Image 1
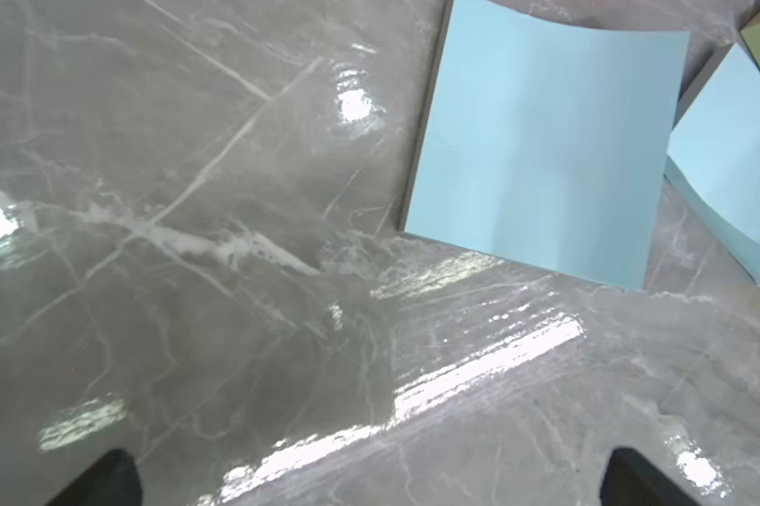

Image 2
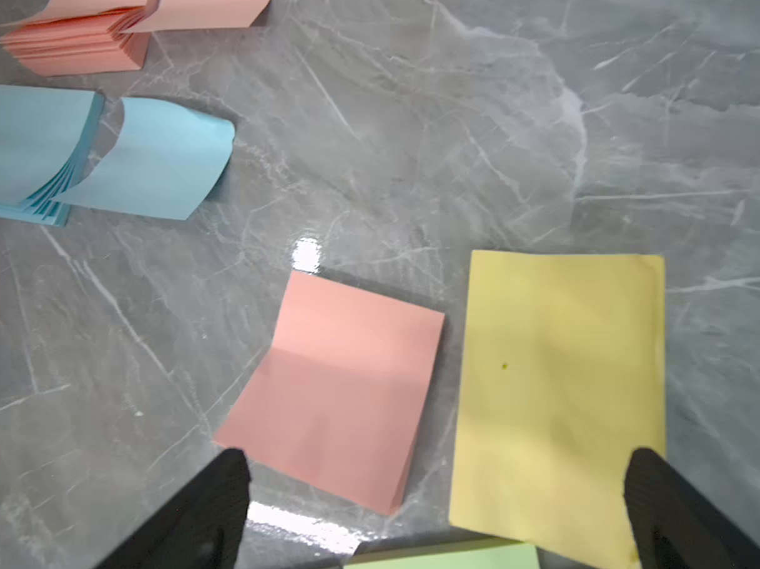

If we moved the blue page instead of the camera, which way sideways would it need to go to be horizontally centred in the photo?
Right.
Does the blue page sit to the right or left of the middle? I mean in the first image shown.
Right.
